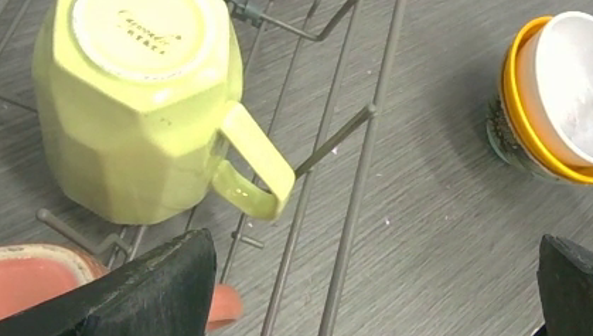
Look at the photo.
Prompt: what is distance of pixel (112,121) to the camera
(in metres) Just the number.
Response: 0.223

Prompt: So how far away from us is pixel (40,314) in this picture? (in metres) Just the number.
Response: 0.098

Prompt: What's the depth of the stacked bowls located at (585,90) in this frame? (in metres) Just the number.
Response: 0.397

